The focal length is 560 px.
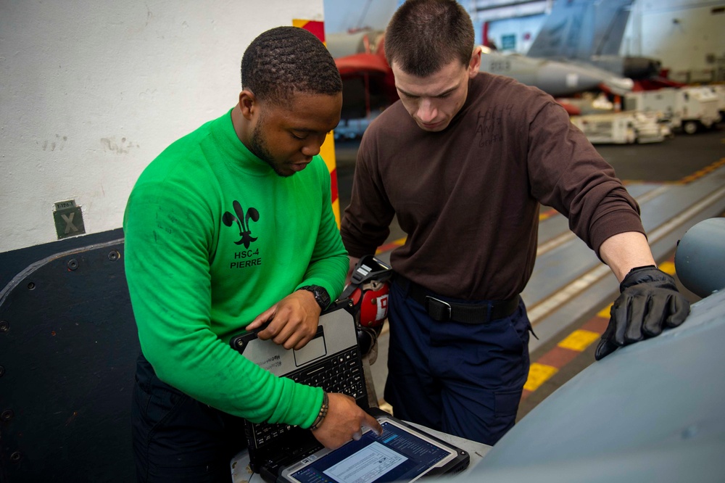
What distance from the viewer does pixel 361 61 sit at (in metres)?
9.79

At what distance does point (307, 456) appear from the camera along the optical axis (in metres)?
1.19

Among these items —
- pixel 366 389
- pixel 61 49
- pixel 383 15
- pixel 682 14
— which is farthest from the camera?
pixel 682 14

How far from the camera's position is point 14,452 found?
1.74 m

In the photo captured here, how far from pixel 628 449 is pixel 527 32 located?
24.7 m

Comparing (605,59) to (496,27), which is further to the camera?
(496,27)

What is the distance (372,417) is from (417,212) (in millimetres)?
777

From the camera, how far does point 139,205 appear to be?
1.08 metres

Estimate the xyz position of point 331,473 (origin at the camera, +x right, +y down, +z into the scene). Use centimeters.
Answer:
(-6, 46, 111)

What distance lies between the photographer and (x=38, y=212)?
1717 mm

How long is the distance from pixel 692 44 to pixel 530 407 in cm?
2493

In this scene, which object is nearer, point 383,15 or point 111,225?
point 111,225

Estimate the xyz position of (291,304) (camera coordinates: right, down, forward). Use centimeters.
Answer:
(-15, 14, 122)

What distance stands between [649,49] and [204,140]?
27.1 metres

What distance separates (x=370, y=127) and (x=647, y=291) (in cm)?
119

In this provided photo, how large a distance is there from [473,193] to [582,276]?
3.70 m

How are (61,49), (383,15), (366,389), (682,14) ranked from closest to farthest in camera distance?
1. (366,389)
2. (61,49)
3. (383,15)
4. (682,14)

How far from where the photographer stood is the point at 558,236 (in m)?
6.14

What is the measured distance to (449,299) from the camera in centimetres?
183

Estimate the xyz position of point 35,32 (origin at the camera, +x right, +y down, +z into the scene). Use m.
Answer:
(-0.97, -0.62, 1.64)

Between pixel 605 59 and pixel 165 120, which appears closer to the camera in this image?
pixel 165 120

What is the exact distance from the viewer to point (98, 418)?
194 centimetres

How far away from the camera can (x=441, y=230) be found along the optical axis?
180 centimetres
